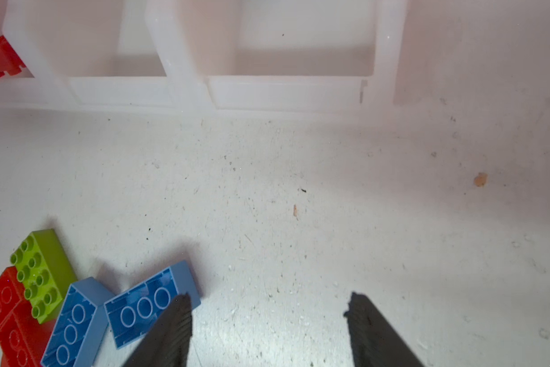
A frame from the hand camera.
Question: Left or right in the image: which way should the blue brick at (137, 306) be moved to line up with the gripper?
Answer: Right.

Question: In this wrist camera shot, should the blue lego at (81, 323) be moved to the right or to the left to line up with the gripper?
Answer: Right.

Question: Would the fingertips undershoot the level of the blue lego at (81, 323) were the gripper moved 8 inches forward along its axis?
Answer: No.

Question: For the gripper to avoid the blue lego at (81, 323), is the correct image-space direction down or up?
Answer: Up.

